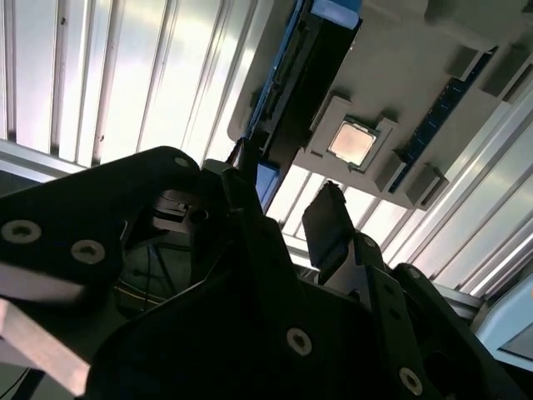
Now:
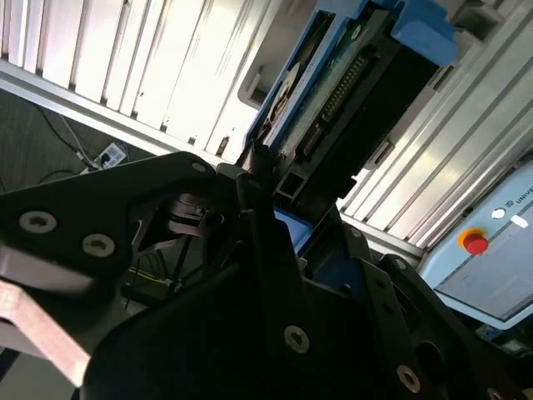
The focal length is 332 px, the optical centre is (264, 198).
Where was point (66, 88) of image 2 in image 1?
[5, 140]
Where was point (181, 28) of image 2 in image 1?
[140, 50]
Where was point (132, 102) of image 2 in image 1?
[90, 149]
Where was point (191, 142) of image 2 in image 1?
hidden
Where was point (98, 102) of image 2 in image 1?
[48, 154]
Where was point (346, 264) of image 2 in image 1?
on the gripper
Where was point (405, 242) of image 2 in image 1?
[457, 291]
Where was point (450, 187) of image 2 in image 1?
[518, 224]
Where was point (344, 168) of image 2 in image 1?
moved
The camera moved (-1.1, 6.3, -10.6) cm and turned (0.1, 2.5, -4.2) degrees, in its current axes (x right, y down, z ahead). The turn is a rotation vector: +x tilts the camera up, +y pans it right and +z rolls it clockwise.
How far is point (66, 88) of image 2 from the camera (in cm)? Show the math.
Match in image 1: (5, 140)
Lens distortion: small
Without the rotation = (5, 140) rotated by (-0.1, -2.5, 4.2) degrees = (-14, 119)
Shift in x = -14 - 66 = -80 px
Pixels from centre = -14 - 264 = -278 px
Depth = (focal length * move right - pixels from centre * move ahead) / shift = (332 * (-1.1) - (-278) * (-10.6)) / (-80) = (-365.2 - 2946.8) / (-80) = -3312 / (-80) = 41.4 cm
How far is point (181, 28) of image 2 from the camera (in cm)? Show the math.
Match in image 1: (140, 50)
Lens distortion: small
Without the rotation = (140, 50) rotated by (-0.1, -2.5, 4.2) degrees = (135, 39)
Shift in x = 135 - 181 = -46 px
Pixels from centre = 135 - 264 = -129 px
Depth = (focal length * move right - pixels from centre * move ahead) / shift = (332 * (-1.1) - (-129) * (-10.6)) / (-46) = (-365.2 - 1367.4) / (-46) = -1732.6 / (-46) = 37.7 cm
